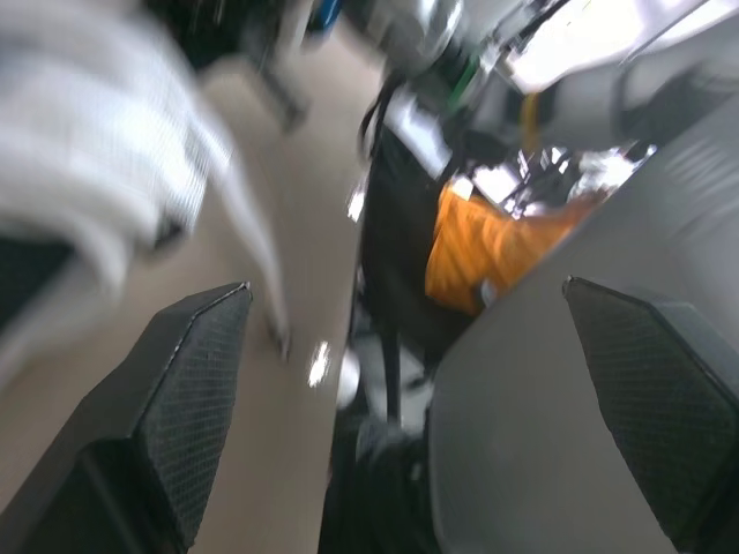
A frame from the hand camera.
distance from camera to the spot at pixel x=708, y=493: 6 cm
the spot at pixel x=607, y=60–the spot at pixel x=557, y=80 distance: 4 cm
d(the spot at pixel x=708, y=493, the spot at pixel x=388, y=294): 84 cm
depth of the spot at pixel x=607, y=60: 34 cm
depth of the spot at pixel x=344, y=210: 38 cm
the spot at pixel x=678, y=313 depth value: 8 cm
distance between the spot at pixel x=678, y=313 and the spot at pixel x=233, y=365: 8 cm
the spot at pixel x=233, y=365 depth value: 9 cm
